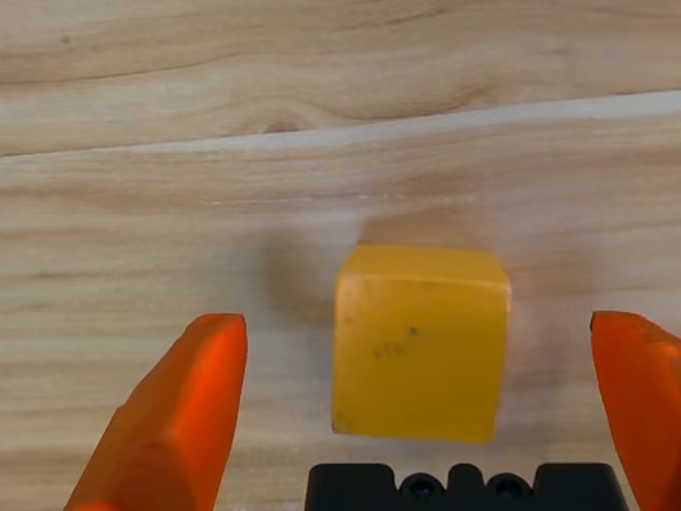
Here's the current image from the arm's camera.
Quick one: depth of the point at x=185, y=152? -> roughly 17.3 centimeters
Can you tell if the small solid yellow cube located at x=420, y=341 is closer to the camera than the point at x=274, y=318? -> yes
What's the depth of the point at x=658, y=3 in this frame? -> roughly 14.9 centimeters
